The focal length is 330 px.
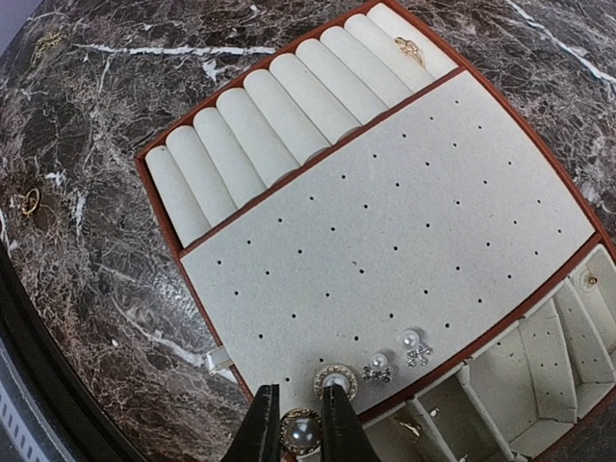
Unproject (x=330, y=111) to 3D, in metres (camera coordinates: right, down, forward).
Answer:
(0.013, -0.050, 0.130)

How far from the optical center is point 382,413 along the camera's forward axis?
0.101 m

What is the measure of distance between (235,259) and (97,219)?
113 millimetres

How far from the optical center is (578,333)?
91 mm

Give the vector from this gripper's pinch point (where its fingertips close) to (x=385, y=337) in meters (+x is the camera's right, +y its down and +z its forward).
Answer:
(0.029, -0.016, 0.013)

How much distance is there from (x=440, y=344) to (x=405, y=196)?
0.054m

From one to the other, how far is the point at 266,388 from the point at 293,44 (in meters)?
0.146

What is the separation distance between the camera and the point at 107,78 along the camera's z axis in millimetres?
206

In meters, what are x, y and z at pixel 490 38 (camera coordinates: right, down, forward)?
(0.109, -0.110, 0.143)

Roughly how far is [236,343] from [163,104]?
0.492 ft

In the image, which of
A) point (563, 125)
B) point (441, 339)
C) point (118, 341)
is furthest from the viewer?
point (118, 341)

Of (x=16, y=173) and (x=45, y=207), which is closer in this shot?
(x=45, y=207)

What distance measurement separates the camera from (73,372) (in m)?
0.160

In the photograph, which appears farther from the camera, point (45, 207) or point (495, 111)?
point (45, 207)

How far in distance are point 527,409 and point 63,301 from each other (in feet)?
0.850

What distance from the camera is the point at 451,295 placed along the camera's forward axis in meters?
0.104

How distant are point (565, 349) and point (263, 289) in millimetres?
118

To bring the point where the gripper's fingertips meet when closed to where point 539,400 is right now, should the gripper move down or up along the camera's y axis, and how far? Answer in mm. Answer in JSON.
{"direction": "down", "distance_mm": 18}

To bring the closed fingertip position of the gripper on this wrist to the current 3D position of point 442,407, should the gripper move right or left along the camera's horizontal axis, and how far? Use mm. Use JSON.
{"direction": "right", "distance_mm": 51}

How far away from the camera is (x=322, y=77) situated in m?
0.135

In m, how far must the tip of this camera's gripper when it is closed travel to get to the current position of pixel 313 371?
0.016

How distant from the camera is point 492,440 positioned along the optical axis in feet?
0.303

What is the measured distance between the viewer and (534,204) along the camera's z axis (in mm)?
103

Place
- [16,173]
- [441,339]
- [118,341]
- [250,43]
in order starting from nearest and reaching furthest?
[441,339] → [118,341] → [250,43] → [16,173]

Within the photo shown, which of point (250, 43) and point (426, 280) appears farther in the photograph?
point (250, 43)

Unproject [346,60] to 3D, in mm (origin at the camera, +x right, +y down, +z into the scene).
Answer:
(21, -78, 135)

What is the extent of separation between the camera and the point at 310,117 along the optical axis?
0.433 ft
